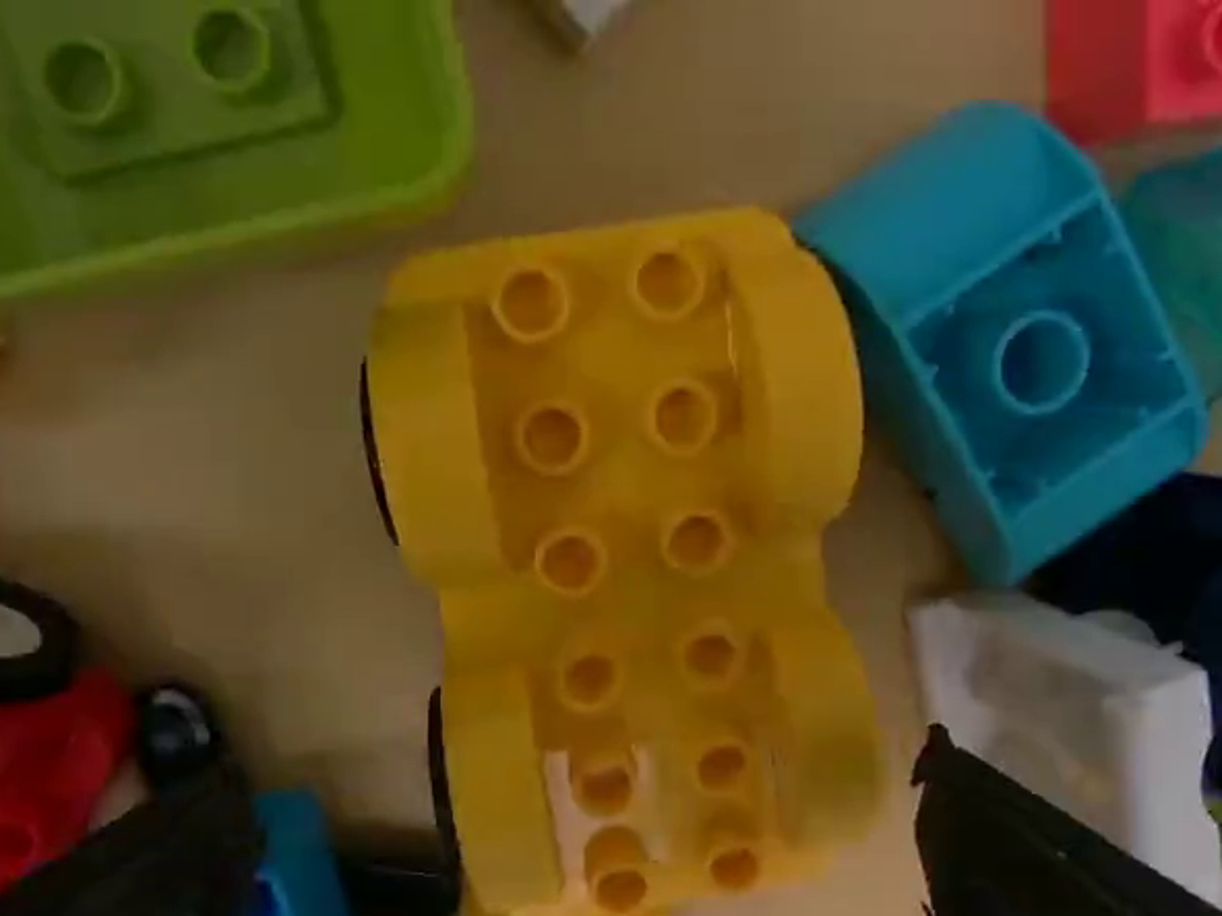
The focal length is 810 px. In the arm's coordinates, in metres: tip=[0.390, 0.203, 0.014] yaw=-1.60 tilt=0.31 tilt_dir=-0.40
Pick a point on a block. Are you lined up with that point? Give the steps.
Block: pixel (1030, 381)
Spot straight below the gripper: (577, 737)
Gap right in the image ~ 0.065 m
Gap up in the image ~ 0.047 m
Image right, in the arm's axes = (cos(yaw), sin(yaw)) = (cos(-1.60), sin(-1.60)) = (-0.029, -1.000)
Image up, in the arm's axes = (-sin(yaw), cos(yaw)) = (1.000, -0.029)
Move = gap right * image right + gap up * image up = 0.065 * (-0.029, -1.000) + 0.047 * (1.000, -0.029) = (0.045, -0.066) m
Goal = tip + move = (0.390, 0.203) + (0.045, -0.066) = (0.435, 0.137) m
Distance to move = sqrt(0.045**2 + (-0.066)**2) = 0.080 m
Lined up (within 0.02 m)? 0.080 >= 0.02, so no
